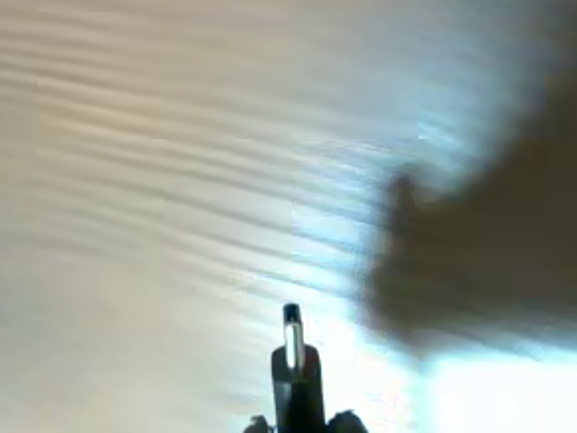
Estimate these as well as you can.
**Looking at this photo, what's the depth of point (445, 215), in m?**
About 0.096 m.

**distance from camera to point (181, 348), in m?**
About 0.135 m.

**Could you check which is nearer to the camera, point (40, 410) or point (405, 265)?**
Point (405, 265).

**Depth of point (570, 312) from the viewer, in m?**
About 0.092 m.

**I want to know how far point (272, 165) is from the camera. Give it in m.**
About 0.108 m.

